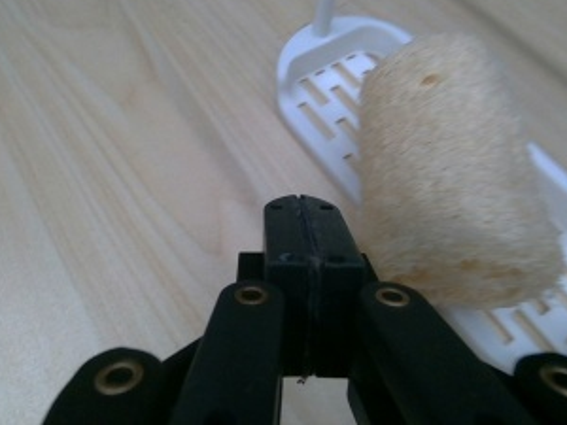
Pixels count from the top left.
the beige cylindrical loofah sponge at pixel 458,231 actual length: 8 cm
